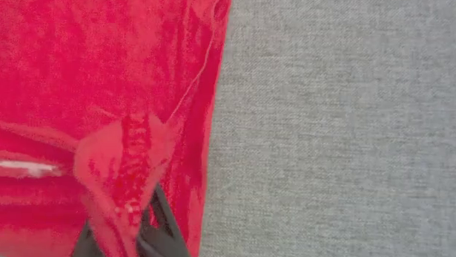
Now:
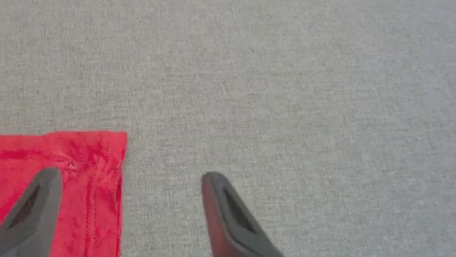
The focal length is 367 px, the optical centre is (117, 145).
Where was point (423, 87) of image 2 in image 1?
out of view
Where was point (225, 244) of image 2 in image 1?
on the gripper
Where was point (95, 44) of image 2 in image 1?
out of view
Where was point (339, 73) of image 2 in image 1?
out of view
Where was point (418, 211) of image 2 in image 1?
out of view
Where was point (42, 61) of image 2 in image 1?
out of view
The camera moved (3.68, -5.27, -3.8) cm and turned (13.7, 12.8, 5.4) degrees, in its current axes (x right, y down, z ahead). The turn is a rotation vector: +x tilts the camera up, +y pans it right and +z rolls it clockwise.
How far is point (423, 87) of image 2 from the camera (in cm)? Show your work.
Match in image 1: out of view, so can't triangulate
Depth by eye ≈ 25.1 cm
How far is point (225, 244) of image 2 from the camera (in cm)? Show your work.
Match in image 1: it moves with the camera, so can't triangulate
Depth by eye ≈ 8.6 cm
